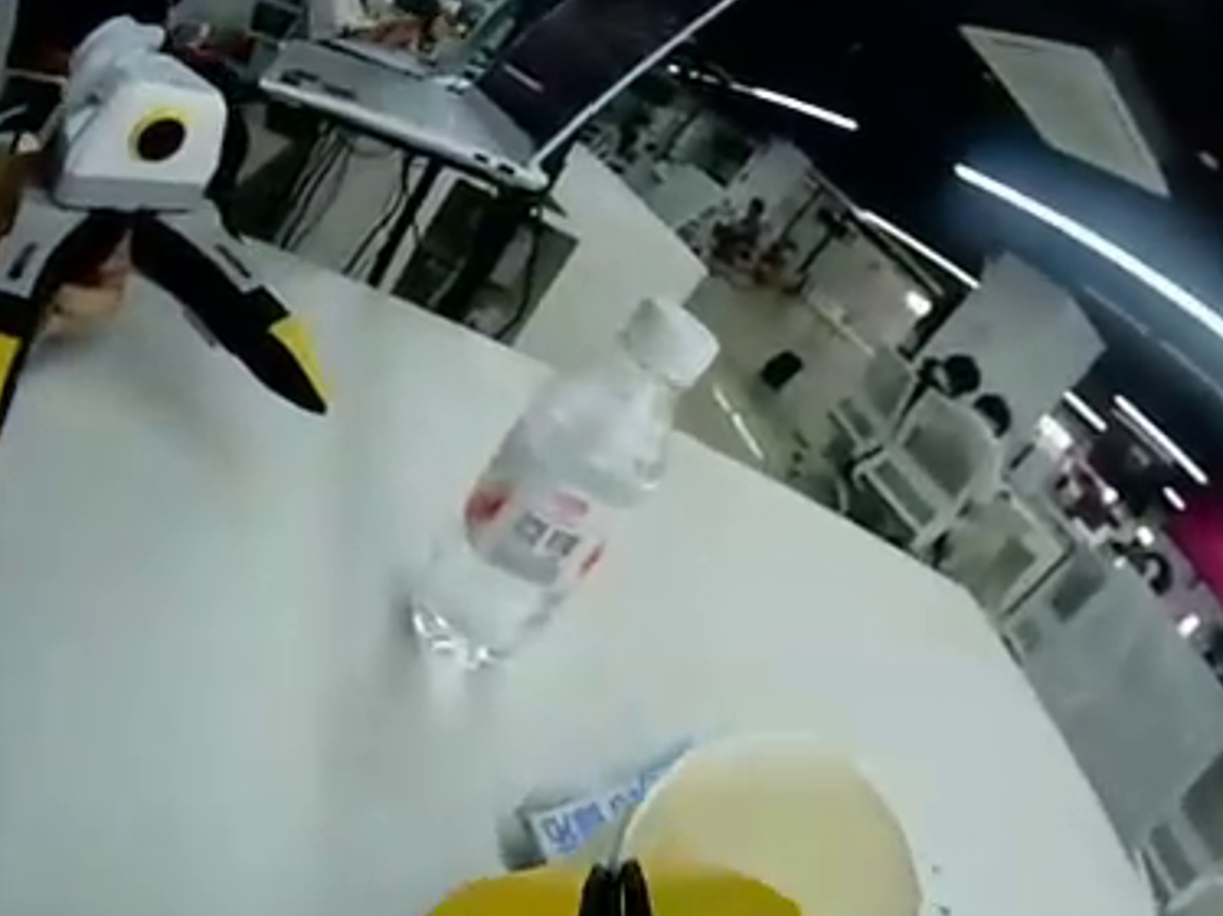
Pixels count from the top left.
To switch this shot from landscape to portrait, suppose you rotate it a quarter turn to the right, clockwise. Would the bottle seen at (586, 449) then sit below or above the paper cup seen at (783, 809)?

above

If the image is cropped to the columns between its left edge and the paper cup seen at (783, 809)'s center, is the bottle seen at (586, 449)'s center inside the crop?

yes

